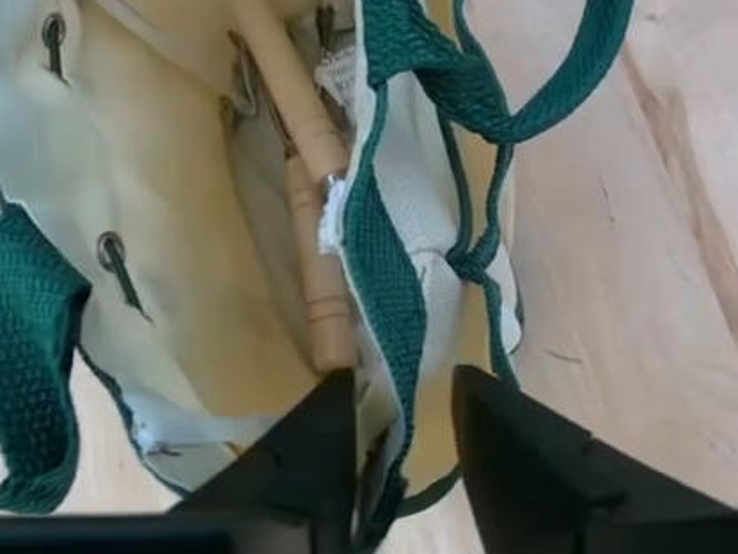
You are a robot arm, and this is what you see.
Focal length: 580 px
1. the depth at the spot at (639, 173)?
about 21.9 centimetres
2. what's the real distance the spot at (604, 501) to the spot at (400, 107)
about 7.1 centimetres
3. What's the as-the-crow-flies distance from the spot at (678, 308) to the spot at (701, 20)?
about 11.1 centimetres
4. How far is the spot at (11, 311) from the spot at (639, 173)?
about 20.9 centimetres
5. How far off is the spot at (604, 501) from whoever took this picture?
about 5.9 centimetres
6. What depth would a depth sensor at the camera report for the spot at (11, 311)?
about 10.0 centimetres
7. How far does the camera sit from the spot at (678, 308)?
about 20.6 centimetres
